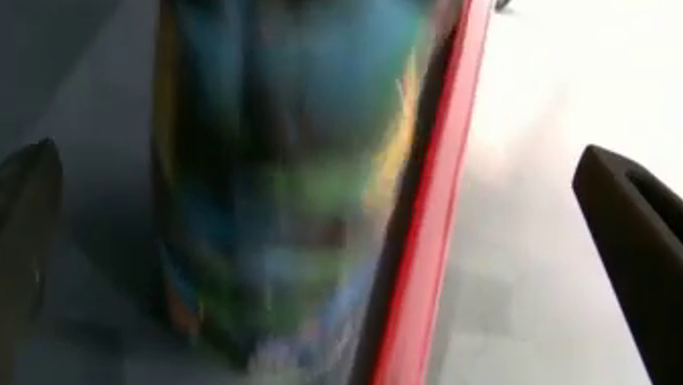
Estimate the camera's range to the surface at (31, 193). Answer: About 105 millimeters.
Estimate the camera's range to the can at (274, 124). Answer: About 124 millimeters.
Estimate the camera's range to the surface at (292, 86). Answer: About 117 millimeters.
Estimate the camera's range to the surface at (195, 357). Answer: About 223 millimeters.
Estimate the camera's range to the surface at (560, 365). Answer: About 1216 millimeters.
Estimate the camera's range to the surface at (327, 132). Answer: About 127 millimeters.
